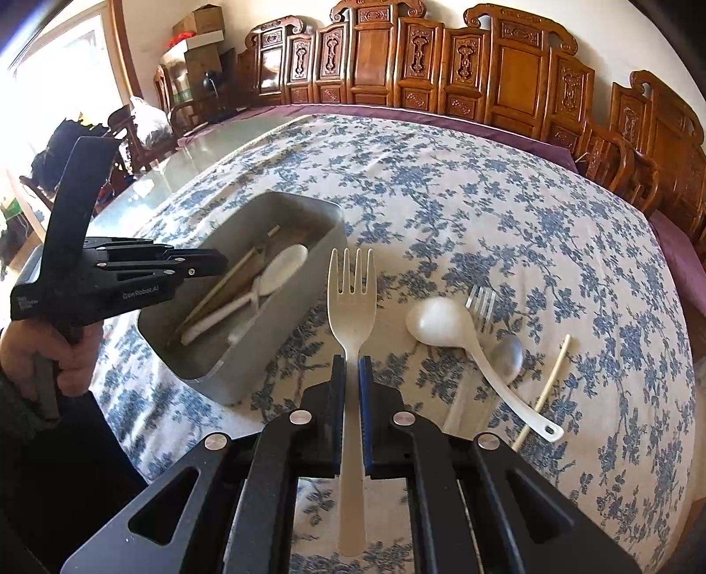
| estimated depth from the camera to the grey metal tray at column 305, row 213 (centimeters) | 29 |
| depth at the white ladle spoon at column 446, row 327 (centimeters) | 20 |
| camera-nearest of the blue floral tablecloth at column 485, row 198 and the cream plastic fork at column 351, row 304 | cream plastic fork |
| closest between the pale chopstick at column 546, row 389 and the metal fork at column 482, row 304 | pale chopstick |
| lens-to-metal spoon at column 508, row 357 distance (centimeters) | 20 |
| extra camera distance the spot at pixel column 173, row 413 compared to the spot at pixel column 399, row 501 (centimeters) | 5 |
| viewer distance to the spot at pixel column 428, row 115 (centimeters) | 96 |
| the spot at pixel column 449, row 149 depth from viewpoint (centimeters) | 46 |
